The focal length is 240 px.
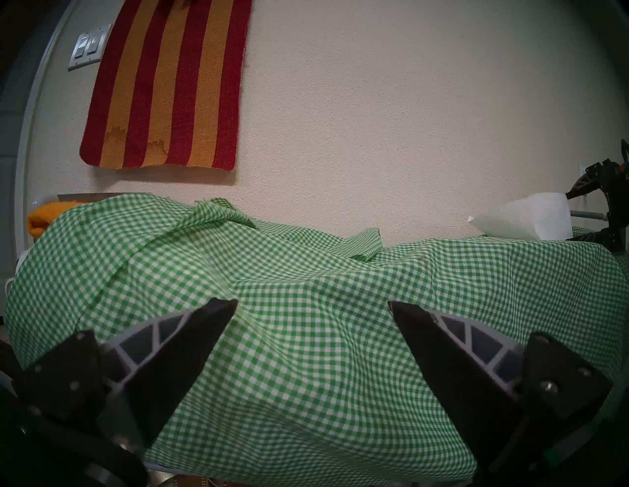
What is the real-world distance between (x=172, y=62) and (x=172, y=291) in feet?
1.818

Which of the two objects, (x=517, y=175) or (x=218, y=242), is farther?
(x=517, y=175)

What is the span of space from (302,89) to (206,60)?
213 mm

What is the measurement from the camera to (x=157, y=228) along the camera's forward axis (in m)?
0.169

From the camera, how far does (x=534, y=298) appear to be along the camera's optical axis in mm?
202

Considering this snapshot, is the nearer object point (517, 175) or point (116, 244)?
point (116, 244)

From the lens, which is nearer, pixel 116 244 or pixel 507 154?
pixel 116 244

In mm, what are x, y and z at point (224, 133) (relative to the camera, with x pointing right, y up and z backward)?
(-180, 222, -468)

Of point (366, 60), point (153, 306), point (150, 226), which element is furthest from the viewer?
point (366, 60)

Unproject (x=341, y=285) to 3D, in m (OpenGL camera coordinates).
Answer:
(0.020, -0.030, -0.165)

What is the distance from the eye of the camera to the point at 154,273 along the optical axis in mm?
140

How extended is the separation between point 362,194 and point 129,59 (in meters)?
0.609

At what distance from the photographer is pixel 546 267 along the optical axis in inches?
7.88

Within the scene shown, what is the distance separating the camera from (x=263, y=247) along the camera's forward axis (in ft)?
0.758

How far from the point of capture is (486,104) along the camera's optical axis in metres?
0.545

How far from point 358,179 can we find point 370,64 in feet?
0.870

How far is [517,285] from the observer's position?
8.02 inches

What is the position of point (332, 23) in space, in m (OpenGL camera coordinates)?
(0.045, 0.496, -0.470)

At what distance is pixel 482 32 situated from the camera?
517 mm

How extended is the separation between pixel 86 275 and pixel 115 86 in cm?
53.3

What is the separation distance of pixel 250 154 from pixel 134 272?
40.3 cm

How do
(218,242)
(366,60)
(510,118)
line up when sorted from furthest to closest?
(510,118) → (366,60) → (218,242)

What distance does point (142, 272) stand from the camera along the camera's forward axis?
0.140m
